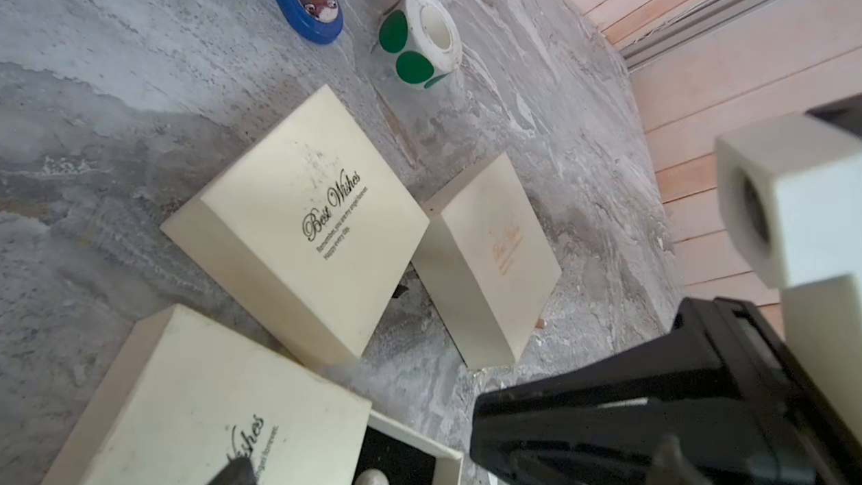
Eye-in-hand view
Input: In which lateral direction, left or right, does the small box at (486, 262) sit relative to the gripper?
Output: It's right for the small box at (486, 262).
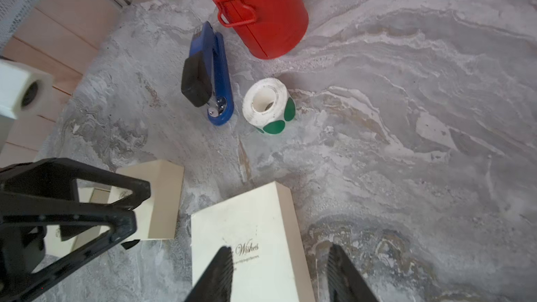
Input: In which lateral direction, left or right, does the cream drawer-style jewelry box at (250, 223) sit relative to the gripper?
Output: It's left for the cream drawer-style jewelry box at (250, 223).
